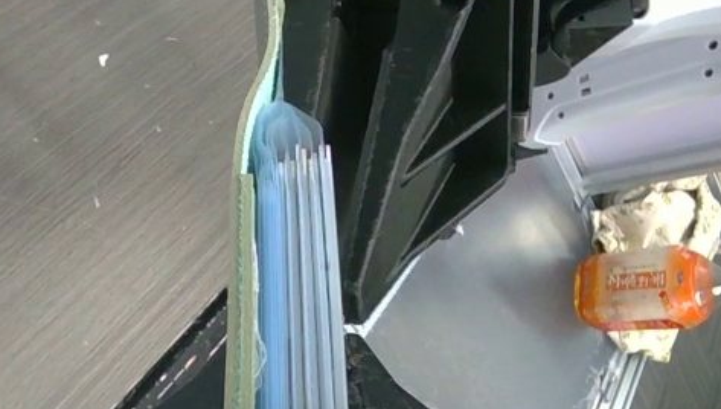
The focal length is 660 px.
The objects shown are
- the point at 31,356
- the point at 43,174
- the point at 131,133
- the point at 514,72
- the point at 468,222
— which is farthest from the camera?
the point at 468,222

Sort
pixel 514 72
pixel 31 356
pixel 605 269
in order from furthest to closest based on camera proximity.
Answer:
pixel 605 269, pixel 31 356, pixel 514 72

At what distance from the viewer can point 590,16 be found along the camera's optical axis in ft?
1.010

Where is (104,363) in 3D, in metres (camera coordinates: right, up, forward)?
(-0.177, -0.110, 0.434)

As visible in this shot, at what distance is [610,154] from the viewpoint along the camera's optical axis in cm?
95.8

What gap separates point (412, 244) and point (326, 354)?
3.69 inches

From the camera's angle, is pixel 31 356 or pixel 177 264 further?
pixel 177 264

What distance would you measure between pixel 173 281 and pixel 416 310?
283 millimetres

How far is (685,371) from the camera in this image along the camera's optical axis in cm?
383.0

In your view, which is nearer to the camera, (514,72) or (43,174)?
(514,72)

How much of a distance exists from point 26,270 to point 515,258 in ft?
1.915

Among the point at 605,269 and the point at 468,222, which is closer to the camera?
the point at 468,222

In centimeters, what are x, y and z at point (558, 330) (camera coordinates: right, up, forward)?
(25.8, -16.6, 87.7)

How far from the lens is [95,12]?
476 millimetres

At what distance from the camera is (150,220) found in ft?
1.569

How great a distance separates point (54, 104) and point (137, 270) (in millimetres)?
129

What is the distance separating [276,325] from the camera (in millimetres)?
92

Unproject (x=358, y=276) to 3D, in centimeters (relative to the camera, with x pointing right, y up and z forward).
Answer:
(-0.1, -1.7, 15.4)

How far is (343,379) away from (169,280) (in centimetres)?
41.3

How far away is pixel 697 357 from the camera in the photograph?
398.2 centimetres

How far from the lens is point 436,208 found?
19.5 centimetres

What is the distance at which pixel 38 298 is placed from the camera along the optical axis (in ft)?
1.345

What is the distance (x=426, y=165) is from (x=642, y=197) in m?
0.878
